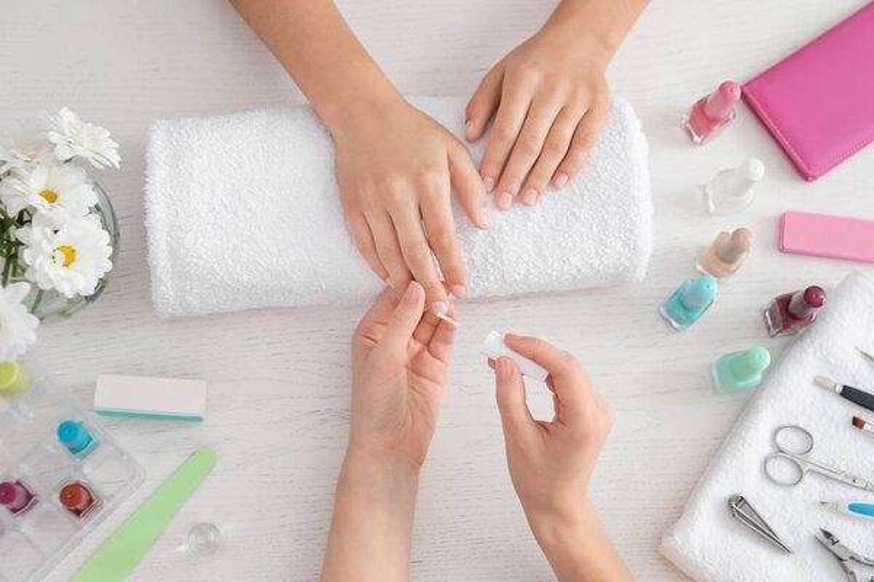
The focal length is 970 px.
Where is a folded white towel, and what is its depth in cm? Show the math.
Position in the image: (303, 242)
Edge pixels: (146, 216), (648, 220)
Apparent span = sqrt((648 - 146)**2 + (220 - 216)**2) = 502 px
Actual span ~ 40.6 cm
Depth = focal length * actual span / apparent span = 970 * 40.6 / 502 = 78.5 cm
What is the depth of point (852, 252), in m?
0.838
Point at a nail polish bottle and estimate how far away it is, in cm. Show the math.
Position in the image: (794, 310)
Edge pixels: (766, 326), (825, 291)
Apparent span = sqrt((825 - 766)**2 + (326 - 291)**2) = 69 px
Actual span ~ 5.7 cm
Depth = focal length * actual span / apparent span = 970 * 5.7 / 69 = 80.1 cm
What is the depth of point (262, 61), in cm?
85.4
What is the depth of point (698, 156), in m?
0.858
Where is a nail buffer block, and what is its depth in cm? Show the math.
Position in the image: (150, 397)
Edge pixels: (95, 395), (206, 400)
Apparent span = sqrt((206 - 95)**2 + (400 - 395)**2) = 111 px
Actual span ~ 9.1 cm
Depth = focal length * actual span / apparent span = 970 * 9.1 / 111 = 79.5 cm
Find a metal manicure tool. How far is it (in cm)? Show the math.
Position in the image: (755, 521)
Edge pixels: (730, 498), (790, 553)
Apparent span = sqrt((790 - 730)**2 + (553 - 498)**2) = 81 px
Actual span ~ 6.6 cm
Depth = focal length * actual span / apparent span = 970 * 6.6 / 81 = 79.0 cm
